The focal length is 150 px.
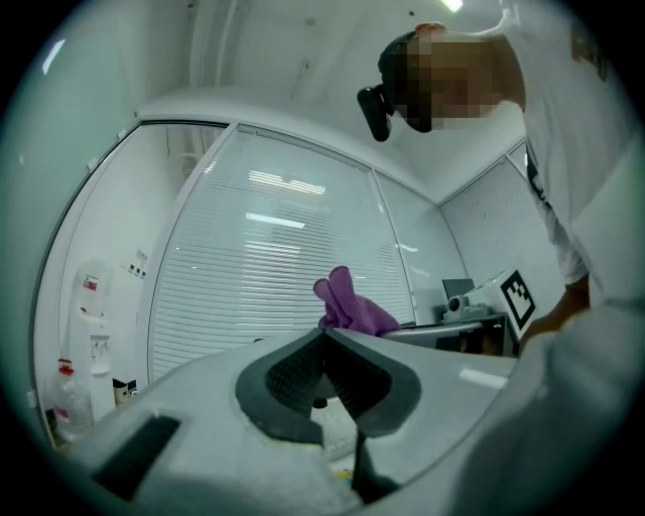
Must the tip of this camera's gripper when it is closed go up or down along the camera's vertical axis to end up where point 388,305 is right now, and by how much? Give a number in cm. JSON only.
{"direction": "down", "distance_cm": 22.1}

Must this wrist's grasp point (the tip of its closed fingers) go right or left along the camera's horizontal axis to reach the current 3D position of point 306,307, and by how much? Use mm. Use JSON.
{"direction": "left", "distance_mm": 72}

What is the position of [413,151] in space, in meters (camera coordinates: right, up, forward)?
(1.608, 1.842, 2.138)

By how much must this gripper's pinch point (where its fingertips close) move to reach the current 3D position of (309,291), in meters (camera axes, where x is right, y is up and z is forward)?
(-0.061, -0.098, 0.519)

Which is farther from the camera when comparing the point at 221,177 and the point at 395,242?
the point at 395,242

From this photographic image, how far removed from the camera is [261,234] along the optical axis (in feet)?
2.097

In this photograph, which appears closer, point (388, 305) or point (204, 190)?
point (204, 190)

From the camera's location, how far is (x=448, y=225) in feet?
5.716

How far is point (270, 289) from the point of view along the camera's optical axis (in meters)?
0.567

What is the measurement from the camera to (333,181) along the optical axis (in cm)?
100.6

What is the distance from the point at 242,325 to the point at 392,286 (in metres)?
0.786

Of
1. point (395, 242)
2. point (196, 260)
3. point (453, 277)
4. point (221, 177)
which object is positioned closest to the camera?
point (196, 260)

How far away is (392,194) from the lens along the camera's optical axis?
132.6 centimetres

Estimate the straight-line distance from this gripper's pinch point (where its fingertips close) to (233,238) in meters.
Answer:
0.616

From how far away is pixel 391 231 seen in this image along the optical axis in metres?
1.053

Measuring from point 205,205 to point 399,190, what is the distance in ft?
5.471

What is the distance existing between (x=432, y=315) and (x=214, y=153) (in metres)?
1.753

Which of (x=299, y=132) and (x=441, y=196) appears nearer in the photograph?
(x=299, y=132)

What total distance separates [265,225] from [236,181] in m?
0.311

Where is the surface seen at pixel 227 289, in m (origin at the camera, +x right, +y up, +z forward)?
(-0.350, -0.125, 0.499)

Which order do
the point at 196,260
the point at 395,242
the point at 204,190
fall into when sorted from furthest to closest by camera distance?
the point at 395,242, the point at 204,190, the point at 196,260

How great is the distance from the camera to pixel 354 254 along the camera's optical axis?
0.811m

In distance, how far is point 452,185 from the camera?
1.681m

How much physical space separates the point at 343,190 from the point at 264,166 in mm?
538

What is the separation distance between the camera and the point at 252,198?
0.689 m

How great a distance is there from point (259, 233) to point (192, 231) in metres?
0.284

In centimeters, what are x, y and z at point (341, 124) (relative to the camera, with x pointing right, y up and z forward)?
(24.0, 169.9, 159.6)
